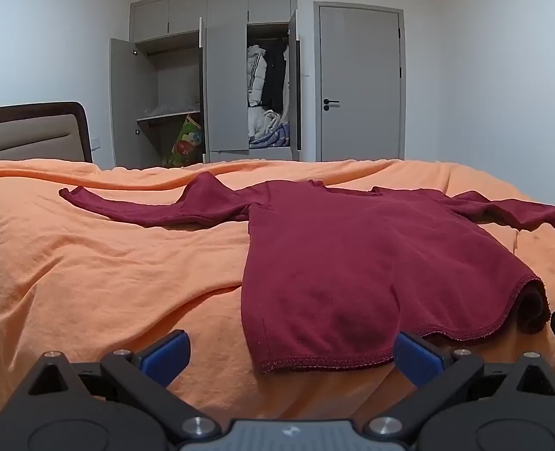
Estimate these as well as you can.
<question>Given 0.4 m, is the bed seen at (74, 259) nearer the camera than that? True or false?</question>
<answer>True</answer>
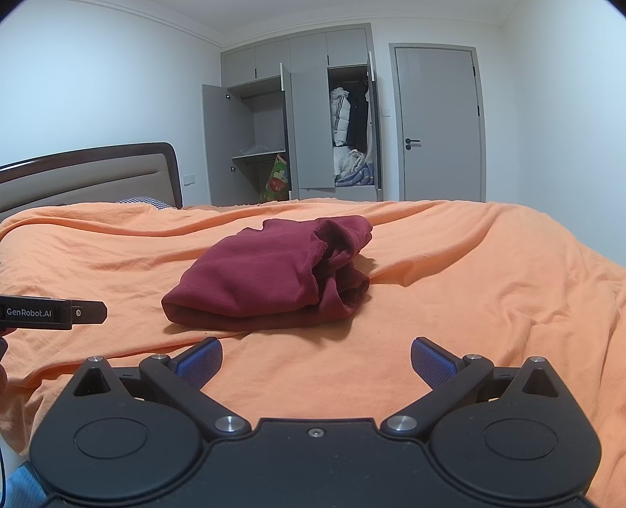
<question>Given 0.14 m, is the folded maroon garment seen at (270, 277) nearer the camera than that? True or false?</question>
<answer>False</answer>
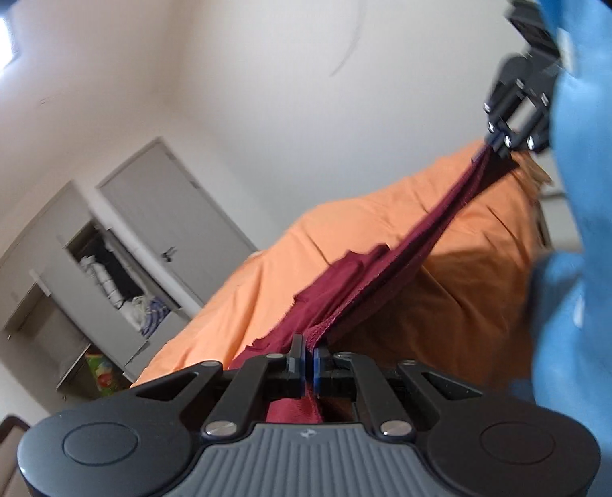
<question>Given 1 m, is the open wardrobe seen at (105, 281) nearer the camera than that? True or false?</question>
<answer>False</answer>
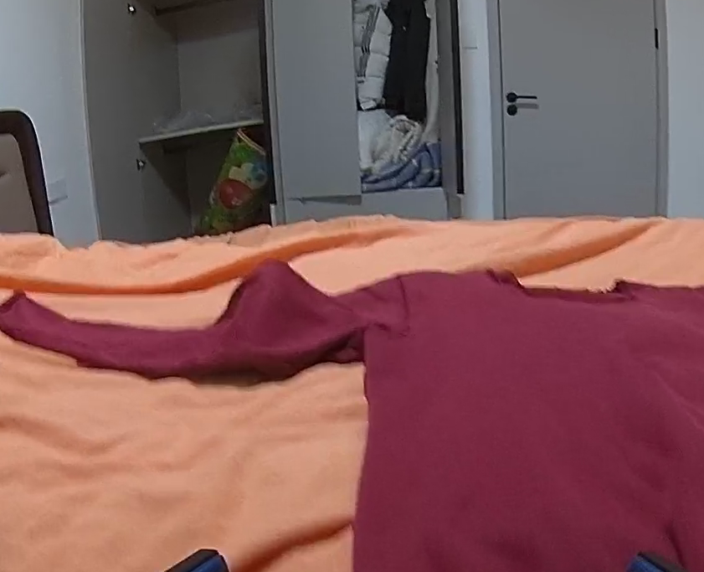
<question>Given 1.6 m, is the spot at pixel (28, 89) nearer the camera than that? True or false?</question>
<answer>False</answer>
